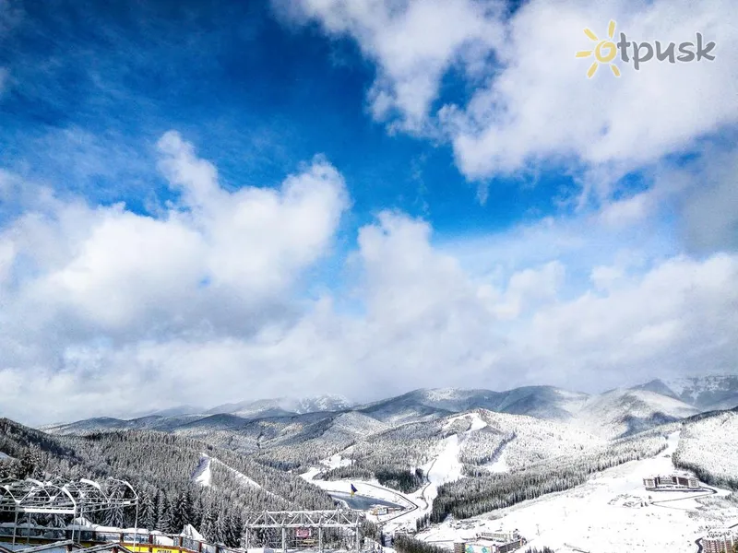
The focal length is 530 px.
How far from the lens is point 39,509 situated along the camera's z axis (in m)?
54.8

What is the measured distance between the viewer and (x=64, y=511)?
54.6 metres

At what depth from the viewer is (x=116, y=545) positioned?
106 ft

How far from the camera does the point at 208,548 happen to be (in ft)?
190

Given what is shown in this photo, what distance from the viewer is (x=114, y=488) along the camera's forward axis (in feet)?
222

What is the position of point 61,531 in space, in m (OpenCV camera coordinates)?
(-37.13, 30.78, 63.81)

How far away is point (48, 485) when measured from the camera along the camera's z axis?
57469 mm

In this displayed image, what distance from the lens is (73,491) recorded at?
78688mm

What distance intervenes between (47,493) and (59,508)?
3.19 metres

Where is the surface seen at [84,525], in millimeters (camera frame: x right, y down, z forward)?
(-35523, 31148, 66000)

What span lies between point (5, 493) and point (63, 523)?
9010 mm

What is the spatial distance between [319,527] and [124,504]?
91.4ft

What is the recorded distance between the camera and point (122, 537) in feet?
194

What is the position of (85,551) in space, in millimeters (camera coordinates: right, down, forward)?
(-15684, 15225, 29234)

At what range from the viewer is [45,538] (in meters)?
60.6
